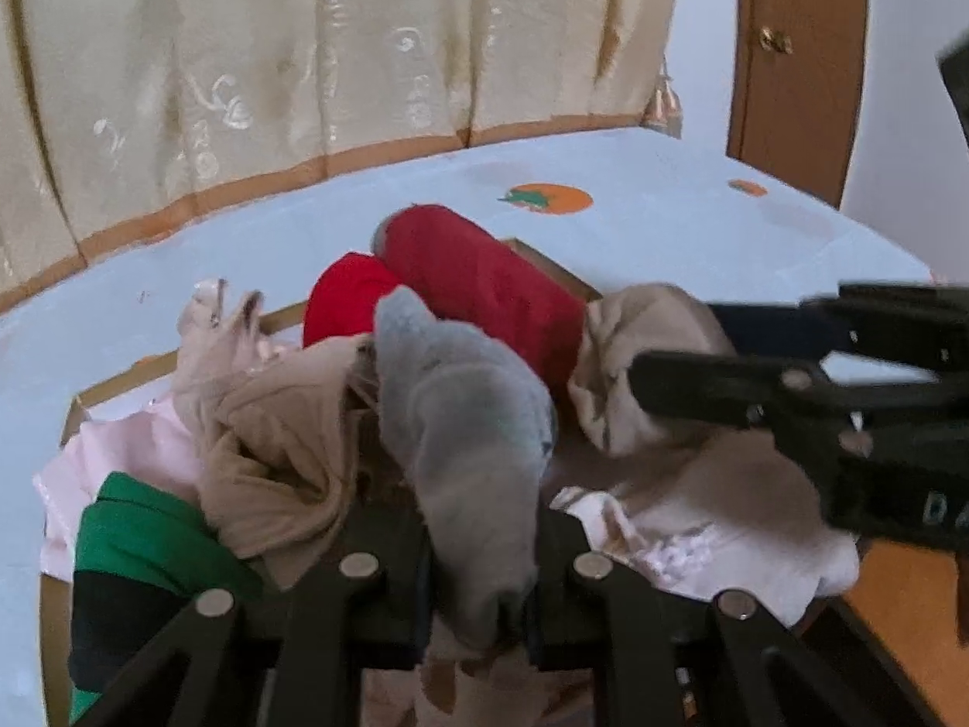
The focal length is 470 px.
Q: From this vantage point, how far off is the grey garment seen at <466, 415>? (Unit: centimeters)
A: About 9.6 centimeters.
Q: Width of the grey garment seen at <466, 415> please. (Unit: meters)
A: About 0.033 meters.
